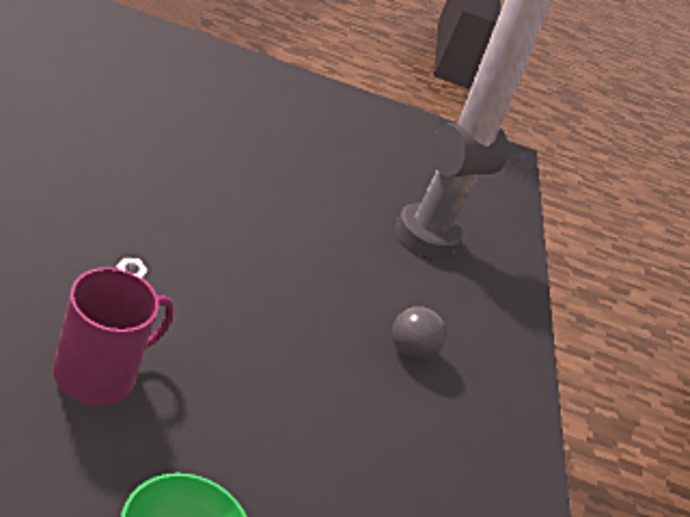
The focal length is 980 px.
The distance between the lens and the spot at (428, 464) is 45.4 inches.
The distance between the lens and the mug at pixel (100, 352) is 39.2 inches.
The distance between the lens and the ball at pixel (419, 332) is 48.4 inches.
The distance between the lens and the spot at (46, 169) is 51.4 inches.
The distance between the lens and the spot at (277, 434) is 43.6 inches.
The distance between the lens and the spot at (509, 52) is 49.9 inches.
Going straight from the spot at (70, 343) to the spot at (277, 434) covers 10.0 inches.
